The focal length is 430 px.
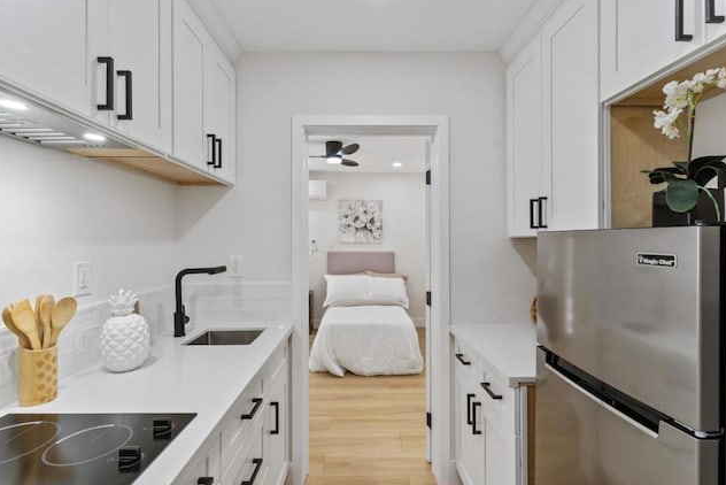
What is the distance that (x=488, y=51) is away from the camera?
7.87 feet

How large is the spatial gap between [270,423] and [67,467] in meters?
1.07

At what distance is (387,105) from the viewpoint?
2.40 meters

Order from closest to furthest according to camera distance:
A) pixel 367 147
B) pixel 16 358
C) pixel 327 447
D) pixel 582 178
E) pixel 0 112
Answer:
pixel 0 112 < pixel 16 358 < pixel 582 178 < pixel 327 447 < pixel 367 147

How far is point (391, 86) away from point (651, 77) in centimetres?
140

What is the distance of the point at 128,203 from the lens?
187 centimetres

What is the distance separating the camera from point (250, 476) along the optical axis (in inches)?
58.1

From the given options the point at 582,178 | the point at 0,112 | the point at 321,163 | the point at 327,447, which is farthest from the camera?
the point at 321,163

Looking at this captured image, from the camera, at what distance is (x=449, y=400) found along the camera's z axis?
2.40 meters

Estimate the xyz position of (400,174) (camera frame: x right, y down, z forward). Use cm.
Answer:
(56, -102, 644)

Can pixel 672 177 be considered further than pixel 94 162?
No

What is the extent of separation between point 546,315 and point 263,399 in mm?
1107

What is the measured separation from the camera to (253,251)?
7.85 feet

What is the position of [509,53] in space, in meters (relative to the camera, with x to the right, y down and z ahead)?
(0.78, -1.00, 2.29)

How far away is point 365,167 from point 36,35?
5181mm

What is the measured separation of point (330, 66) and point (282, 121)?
405 millimetres

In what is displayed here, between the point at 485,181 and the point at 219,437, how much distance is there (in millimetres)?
1869

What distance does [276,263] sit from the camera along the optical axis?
2.39 m

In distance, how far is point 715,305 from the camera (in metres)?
0.77

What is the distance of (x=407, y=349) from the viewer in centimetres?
420

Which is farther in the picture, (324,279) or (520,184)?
(324,279)

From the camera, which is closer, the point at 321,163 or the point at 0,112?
the point at 0,112

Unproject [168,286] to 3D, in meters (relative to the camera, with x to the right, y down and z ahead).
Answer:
(-1.02, 0.23, 2.27)
